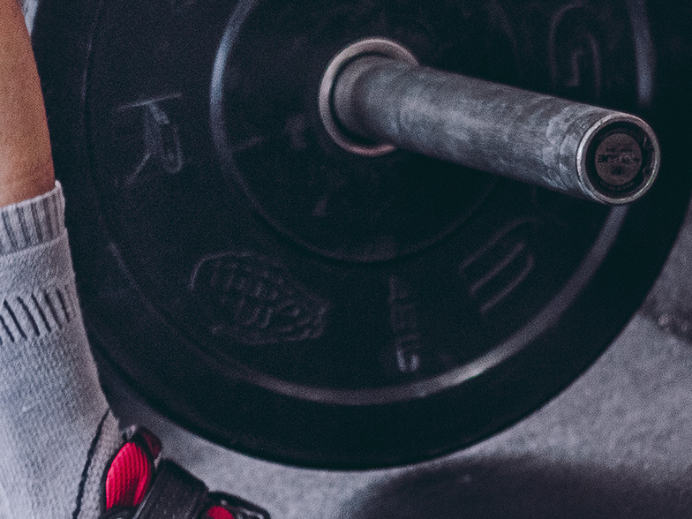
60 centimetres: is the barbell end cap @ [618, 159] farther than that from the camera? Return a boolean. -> true
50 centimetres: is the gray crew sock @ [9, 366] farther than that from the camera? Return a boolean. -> true
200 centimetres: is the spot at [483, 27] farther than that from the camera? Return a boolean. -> false
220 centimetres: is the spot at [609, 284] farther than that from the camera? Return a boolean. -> false
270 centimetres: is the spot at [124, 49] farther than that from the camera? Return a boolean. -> false
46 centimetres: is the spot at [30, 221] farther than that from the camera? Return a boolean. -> true
